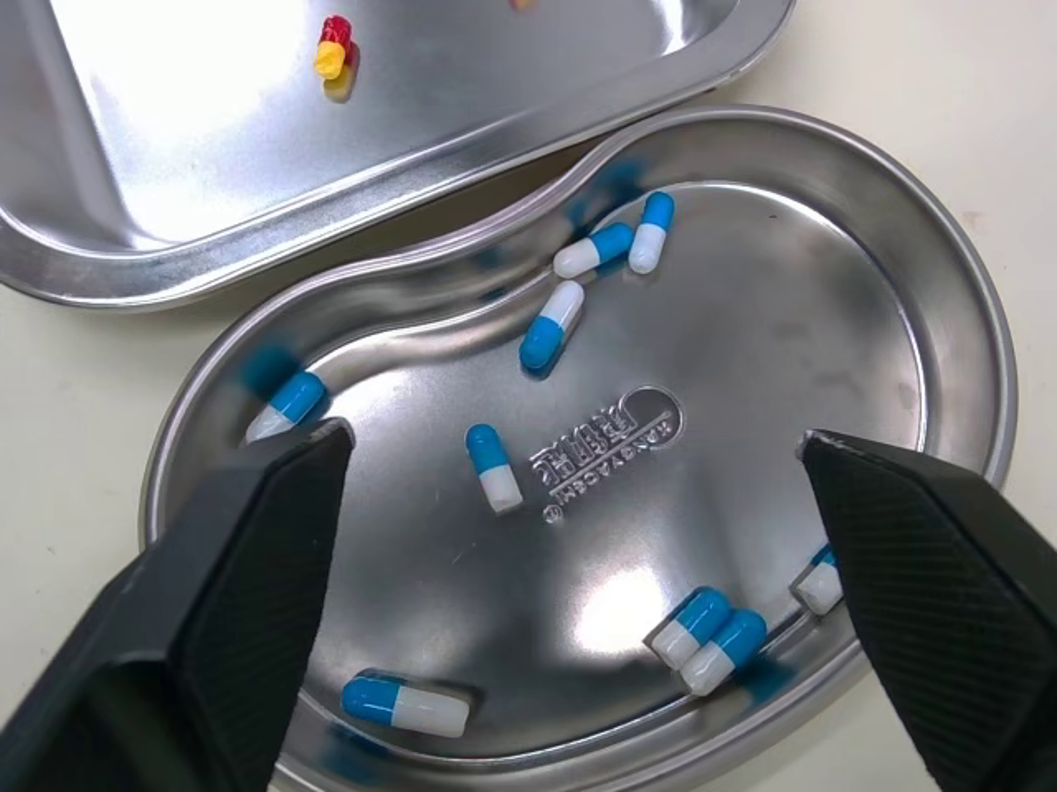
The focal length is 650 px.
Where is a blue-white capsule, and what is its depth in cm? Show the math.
Pixel: (658, 213)
Edges: (638, 273), (665, 193)
Apparent span = √((665 − 638)² + (273 − 193)²) = 84 px
True span ≈ 2.1 cm
Distance = focal length × true span ÷ apparent span = 650 × 2.1 ÷ 84 = 16.2 cm
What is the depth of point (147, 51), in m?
0.18
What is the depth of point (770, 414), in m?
0.15
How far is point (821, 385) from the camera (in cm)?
14.9
